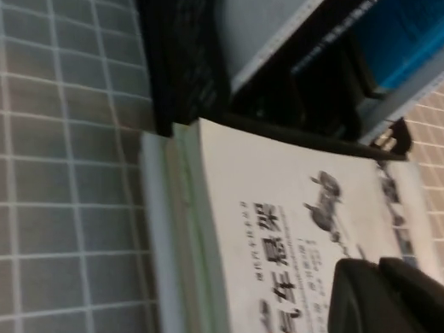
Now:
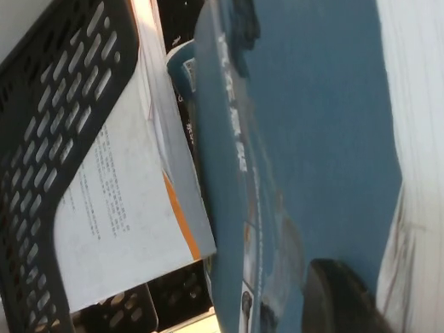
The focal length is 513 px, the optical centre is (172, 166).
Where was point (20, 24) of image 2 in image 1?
out of view
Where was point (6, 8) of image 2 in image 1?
out of view
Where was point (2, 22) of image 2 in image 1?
out of view
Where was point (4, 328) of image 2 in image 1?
[151, 122]
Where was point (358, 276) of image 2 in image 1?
on the gripper
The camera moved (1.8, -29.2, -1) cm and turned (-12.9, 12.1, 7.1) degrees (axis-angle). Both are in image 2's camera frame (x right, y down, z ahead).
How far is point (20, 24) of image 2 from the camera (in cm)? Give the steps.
Same point in image 1: out of view, so can't triangulate
Estimated depth ≈ 40.3 cm
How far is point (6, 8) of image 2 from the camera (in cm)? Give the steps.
Same point in image 1: out of view, so can't triangulate
Estimated depth ≈ 37.6 cm
